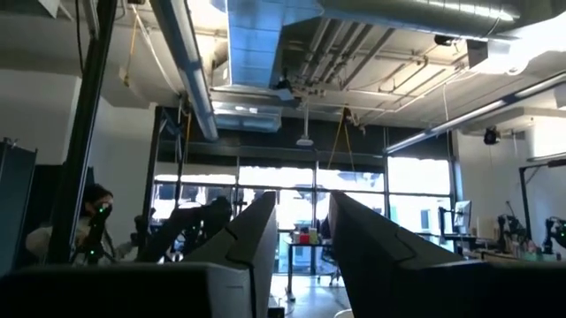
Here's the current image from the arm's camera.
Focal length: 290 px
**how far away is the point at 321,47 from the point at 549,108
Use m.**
3.439 m

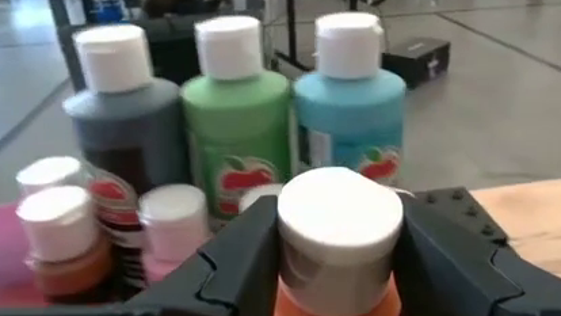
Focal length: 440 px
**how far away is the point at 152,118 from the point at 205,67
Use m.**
0.031 m

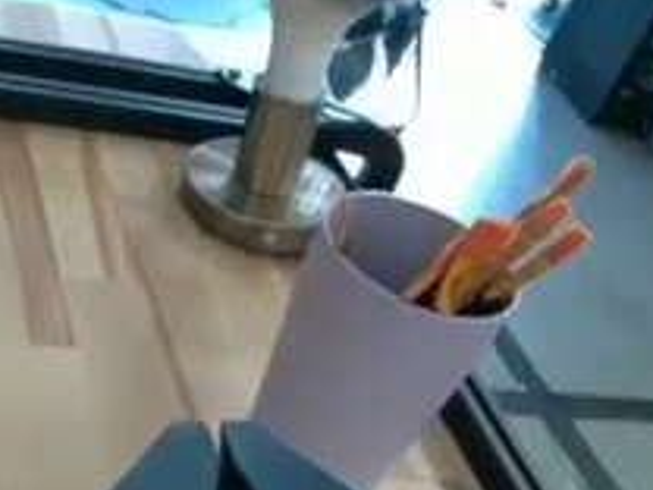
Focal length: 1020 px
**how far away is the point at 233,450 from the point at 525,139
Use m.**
3.300 m

